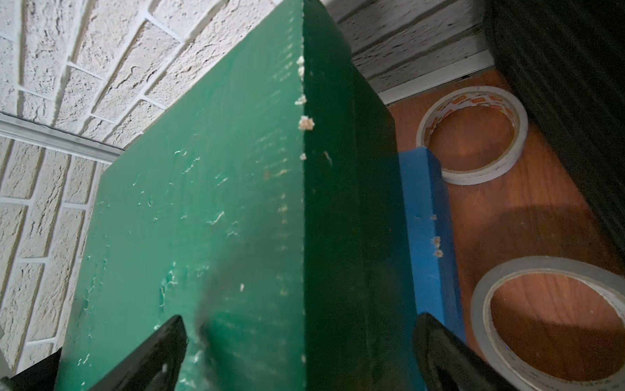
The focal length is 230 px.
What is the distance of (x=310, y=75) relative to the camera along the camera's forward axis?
0.087 m

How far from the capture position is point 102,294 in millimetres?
184

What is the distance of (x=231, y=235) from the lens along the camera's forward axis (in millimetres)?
91

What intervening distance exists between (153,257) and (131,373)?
3.49 inches

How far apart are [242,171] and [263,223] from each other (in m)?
0.026

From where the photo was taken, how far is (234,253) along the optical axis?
0.087m

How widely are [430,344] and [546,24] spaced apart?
0.174 meters

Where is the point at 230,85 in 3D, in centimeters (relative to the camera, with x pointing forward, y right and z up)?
(11.8, -4.2, 5.2)

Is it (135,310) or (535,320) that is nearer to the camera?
(135,310)

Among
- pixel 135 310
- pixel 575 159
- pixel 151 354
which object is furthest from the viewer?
pixel 575 159

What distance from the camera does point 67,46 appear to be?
30.2 cm

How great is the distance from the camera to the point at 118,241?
7.19 inches

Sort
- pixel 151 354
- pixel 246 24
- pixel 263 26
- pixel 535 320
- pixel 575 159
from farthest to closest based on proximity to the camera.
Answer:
pixel 246 24 → pixel 535 320 → pixel 575 159 → pixel 263 26 → pixel 151 354

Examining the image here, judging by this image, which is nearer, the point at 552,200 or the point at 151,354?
the point at 151,354

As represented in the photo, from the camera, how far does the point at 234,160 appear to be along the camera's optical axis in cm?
10.1

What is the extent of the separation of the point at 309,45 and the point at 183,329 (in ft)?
0.364

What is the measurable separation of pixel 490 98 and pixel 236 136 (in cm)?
26.0

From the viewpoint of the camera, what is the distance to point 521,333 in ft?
0.663

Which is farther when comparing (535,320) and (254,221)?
(535,320)

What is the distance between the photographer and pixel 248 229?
85 mm

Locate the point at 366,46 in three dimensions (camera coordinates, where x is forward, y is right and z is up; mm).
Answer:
(283, 65, 166)

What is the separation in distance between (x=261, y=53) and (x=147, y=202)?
12.6cm

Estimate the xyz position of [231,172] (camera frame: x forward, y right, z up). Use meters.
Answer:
(0.101, -0.036, 0.010)
